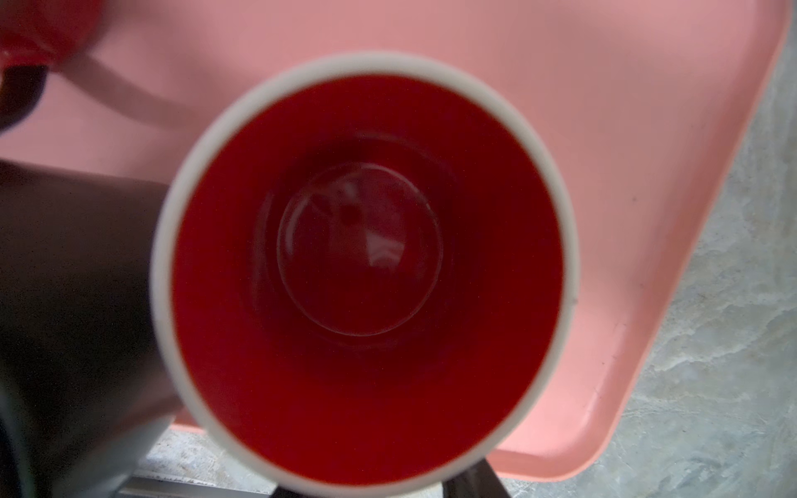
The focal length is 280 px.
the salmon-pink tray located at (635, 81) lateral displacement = Right: 124 millimeters.
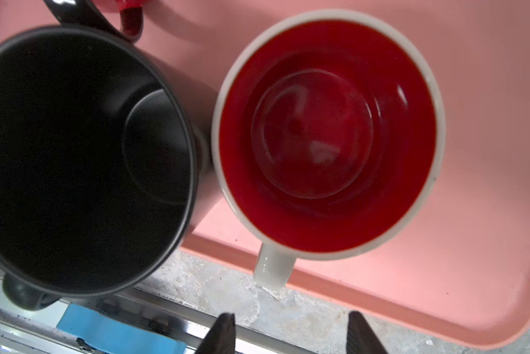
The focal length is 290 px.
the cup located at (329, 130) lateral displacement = Right: 29 millimeters.
